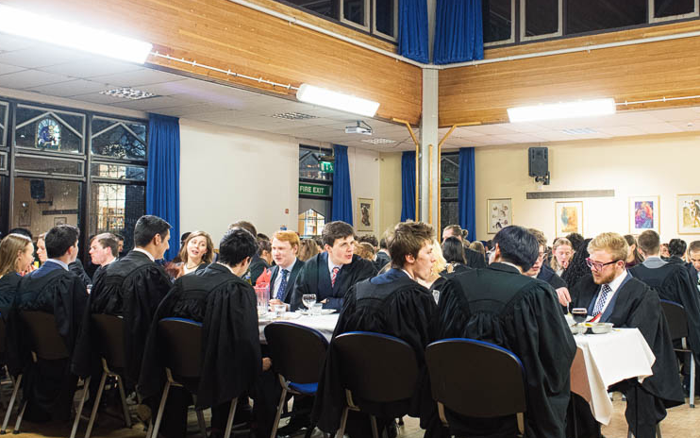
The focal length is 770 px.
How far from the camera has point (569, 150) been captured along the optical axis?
13.4 m

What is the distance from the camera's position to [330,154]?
47.7ft

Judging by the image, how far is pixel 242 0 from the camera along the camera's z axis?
30.5 ft

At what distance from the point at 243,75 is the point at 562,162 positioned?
664cm

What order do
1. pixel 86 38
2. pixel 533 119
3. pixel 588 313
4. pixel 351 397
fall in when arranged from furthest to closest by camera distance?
pixel 533 119, pixel 86 38, pixel 588 313, pixel 351 397

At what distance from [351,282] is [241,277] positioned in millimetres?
1642

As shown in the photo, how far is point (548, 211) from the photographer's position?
13638 mm

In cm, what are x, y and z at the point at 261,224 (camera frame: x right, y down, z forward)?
(-145, 9, 1317)

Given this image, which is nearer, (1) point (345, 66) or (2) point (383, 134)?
(1) point (345, 66)

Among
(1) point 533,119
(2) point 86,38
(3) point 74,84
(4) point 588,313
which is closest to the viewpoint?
(4) point 588,313

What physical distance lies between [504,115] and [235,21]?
4.25 meters

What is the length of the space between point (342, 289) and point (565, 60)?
6091 mm

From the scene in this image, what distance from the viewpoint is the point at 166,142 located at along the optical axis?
11.6 m

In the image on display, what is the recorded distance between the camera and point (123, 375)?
16.5 ft

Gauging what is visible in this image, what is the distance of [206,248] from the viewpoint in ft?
20.0

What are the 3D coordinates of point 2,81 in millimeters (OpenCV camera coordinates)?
(-3927, -1563, 9315)

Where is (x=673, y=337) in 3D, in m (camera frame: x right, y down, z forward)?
(2.60, 0.96, 5.96)

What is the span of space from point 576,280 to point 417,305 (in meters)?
2.38

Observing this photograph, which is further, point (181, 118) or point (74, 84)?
point (181, 118)

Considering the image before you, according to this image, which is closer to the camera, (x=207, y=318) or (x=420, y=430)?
(x=207, y=318)

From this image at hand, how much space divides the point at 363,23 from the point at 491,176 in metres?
4.60

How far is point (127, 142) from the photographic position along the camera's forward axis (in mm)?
11341

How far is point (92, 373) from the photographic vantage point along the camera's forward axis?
17.2ft
